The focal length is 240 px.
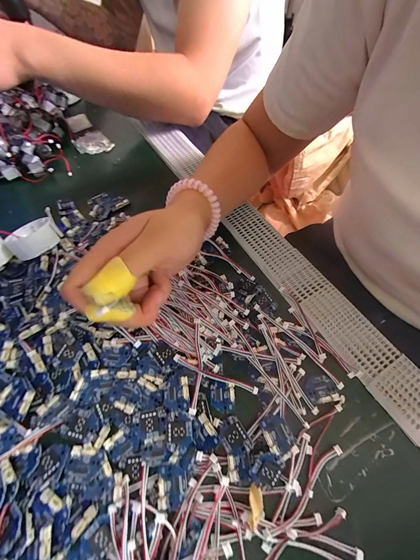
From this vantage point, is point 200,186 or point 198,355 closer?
point 200,186

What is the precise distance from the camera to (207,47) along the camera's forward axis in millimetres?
340

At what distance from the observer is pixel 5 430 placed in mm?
201

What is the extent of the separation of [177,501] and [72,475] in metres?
0.08

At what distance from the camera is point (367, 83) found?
0.18 meters

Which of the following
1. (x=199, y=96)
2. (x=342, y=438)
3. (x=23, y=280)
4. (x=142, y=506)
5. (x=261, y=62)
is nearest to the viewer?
(x=142, y=506)

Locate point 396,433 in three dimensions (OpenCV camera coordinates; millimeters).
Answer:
(160, 131, 204)

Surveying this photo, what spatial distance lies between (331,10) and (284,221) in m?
0.93

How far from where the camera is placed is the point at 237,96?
1.736 feet

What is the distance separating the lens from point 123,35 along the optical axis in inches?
21.80

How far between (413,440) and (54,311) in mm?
357

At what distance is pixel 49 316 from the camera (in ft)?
0.82

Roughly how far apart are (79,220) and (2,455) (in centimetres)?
25.3

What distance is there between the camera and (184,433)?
0.646 feet

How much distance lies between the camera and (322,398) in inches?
8.49

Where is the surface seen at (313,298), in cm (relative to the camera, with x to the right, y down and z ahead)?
(11.3, 2.0, 26.1)

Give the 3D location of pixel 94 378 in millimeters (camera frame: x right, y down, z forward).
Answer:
(-107, 91, 221)

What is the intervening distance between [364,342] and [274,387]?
106 mm

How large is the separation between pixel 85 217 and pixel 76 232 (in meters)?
0.03

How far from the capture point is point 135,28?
569 mm

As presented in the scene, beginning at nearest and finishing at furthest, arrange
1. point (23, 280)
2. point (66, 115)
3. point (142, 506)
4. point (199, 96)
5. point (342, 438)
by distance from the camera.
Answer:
point (142, 506), point (342, 438), point (23, 280), point (199, 96), point (66, 115)

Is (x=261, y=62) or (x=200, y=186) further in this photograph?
(x=261, y=62)

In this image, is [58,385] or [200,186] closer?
[200,186]
